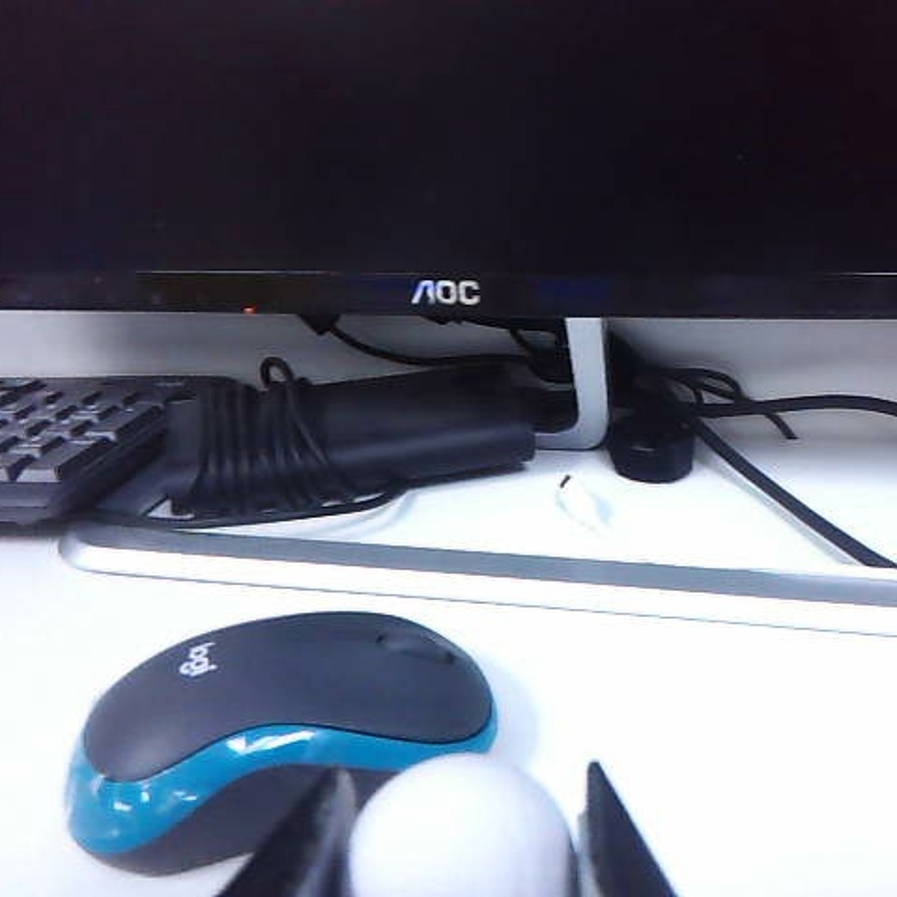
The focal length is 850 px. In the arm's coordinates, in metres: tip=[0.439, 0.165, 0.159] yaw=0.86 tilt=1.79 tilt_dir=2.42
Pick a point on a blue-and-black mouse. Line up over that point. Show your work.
Blue-and-black mouse: at (281, 731)
Spot straight below the gripper: (472, 791)
Error right in the picture ≈ -0.051 m
Error up in the picture ≈ 0.071 m
Picture right, in the arm's axes = (cos(yaw), sin(yaw)) = (cos(0.86), sin(0.86)) = (0.652, 0.758)
Picture up, in the arm's axes = (-sin(yaw), cos(yaw)) = (-0.758, 0.652)
Move = error right * picture right + error up * picture up = -0.051 * (0.652, 0.758) + 0.071 * (-0.758, 0.652) = (-0.087, 0.008) m
Goal = tip + move = (0.439, 0.165) + (-0.087, 0.008) = (0.352, 0.173) m
Distance to move = sqrt((-0.087)^2 + 0.008^2) = 0.087 m
Already lined up (within 0.02 m)? 0.087 >= 0.02, so no
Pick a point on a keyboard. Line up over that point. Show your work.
Keyboard: at (36, 440)
Spot straight below the gripper: (472, 791)
Error right in the picture ≈ -0.202 m
Error up in the picture ≈ 0.241 m
Picture right, in the arm's axes = (cos(yaw), sin(yaw)) = (cos(0.86), sin(0.86)) = (0.652, 0.758)
Picture up, in the arm's axes = (-sin(yaw), cos(yaw)) = (-0.758, 0.652)
Move = error right * picture right + error up * picture up = -0.202 * (0.652, 0.758) + 0.241 * (-0.758, 0.652) = (-0.314, 0.004) m
Goal = tip + move = (0.439, 0.165) + (-0.314, 0.004) = (0.125, 0.169) m
Distance to move = sqrt((-0.314)^2 + 0.004^2) = 0.314 m
Already lined up (within 0.02 m)? 0.314 >= 0.02, so no
